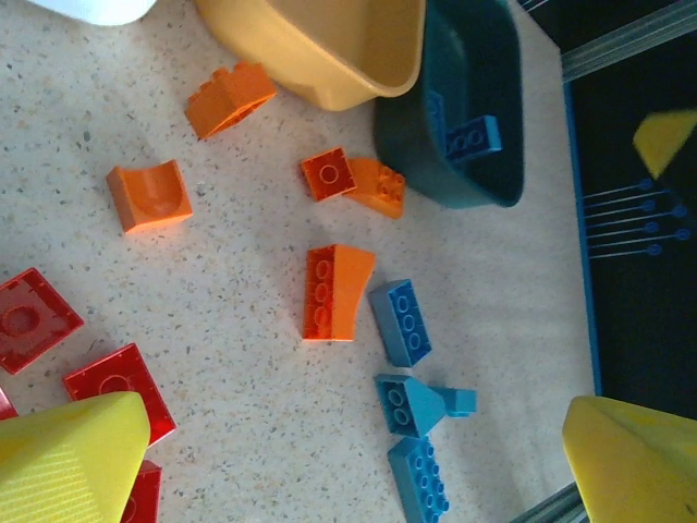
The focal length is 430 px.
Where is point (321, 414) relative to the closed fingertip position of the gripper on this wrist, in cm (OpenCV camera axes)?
(-2.0, 7.3, 20.1)

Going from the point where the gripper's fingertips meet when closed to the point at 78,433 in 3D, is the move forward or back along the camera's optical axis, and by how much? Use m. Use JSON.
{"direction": "back", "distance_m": 0.021}

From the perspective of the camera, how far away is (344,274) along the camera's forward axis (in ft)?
0.933

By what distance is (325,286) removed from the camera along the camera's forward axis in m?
0.286

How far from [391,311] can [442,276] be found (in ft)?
0.359

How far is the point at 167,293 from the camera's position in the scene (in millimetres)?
234

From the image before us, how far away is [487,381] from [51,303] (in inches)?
15.63

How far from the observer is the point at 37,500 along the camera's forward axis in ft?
0.208

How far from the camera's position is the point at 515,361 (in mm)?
494

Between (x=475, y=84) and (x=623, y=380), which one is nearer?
(x=475, y=84)

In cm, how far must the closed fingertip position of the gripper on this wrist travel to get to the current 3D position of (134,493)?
15.5

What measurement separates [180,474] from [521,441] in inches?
15.49

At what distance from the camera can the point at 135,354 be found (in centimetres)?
19.7

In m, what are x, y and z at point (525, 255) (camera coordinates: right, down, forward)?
(0.230, -0.007, 0.550)

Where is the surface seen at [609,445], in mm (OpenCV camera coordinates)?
(49, 34, 78)

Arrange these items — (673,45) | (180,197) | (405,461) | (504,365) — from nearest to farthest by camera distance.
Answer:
(180,197)
(405,461)
(504,365)
(673,45)

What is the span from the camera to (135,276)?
0.224 meters

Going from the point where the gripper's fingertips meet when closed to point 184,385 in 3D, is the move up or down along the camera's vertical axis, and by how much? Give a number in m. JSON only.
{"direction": "down", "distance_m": 0.034}

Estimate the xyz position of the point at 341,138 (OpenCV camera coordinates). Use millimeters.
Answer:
(-6, -99, 345)

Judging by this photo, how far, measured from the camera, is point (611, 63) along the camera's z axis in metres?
0.739

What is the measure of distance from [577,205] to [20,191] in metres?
0.780

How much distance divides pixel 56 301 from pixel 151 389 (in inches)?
2.28

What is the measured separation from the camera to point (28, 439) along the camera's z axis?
0.228 feet

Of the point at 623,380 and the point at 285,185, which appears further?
the point at 623,380

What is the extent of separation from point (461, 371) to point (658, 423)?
1.162 ft

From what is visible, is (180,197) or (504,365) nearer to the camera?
(180,197)

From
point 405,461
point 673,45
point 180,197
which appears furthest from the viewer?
point 673,45
